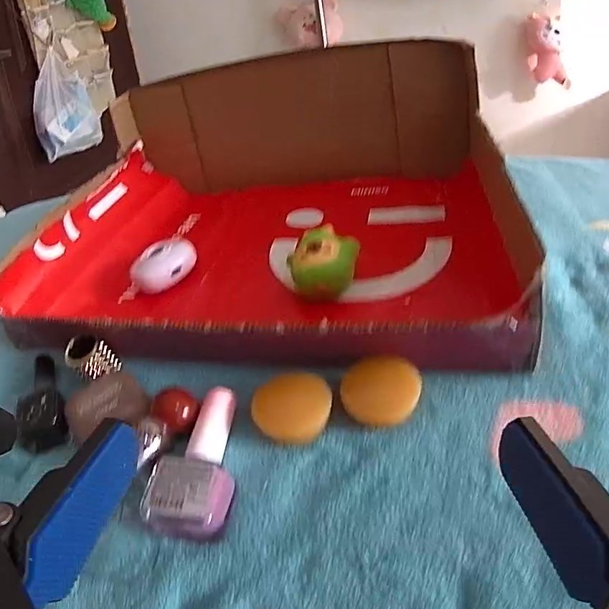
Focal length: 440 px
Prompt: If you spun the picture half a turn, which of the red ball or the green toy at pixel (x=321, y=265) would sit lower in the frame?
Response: the green toy

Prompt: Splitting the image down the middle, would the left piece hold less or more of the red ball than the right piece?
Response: more

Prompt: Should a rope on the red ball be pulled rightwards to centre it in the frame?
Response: yes

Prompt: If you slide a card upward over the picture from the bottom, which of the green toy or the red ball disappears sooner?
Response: the red ball

